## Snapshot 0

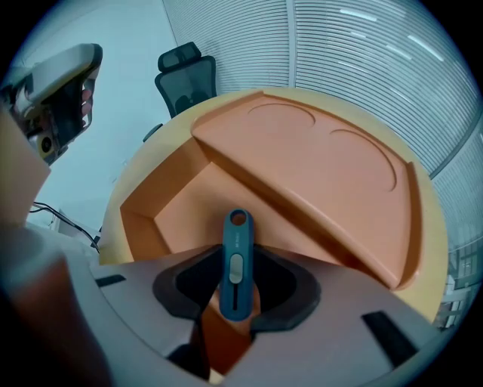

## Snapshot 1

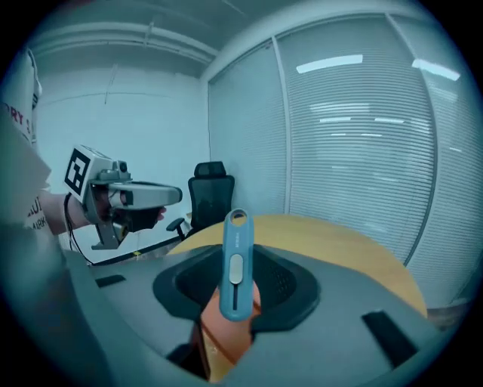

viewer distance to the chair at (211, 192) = 118.9cm
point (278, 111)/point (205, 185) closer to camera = point (278, 111)
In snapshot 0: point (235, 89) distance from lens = 74.8cm
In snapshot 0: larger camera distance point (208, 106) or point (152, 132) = point (152, 132)
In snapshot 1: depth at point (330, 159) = 61.3cm
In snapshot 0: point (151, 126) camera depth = 99.2cm
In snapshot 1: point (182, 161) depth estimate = 141.2cm
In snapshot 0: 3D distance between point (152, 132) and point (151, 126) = 65.7cm
